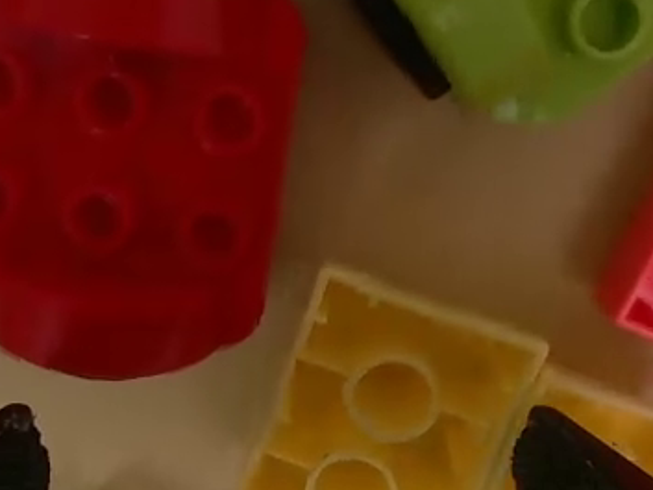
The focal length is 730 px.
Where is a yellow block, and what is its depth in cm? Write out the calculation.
Pixel: (378, 448)
Edges: (278, 407), (484, 484)
Span in pixels = √((484 − 278)² + (484 − 407)²) = 220 px
Actual span ≈ 3.2 cm
Distance = focal length × actual span ÷ span in pixels = 730 × 3.2 ÷ 220 = 10.6 cm
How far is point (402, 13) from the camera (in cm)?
8.8
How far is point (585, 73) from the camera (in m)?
0.092
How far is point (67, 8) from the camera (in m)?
0.085
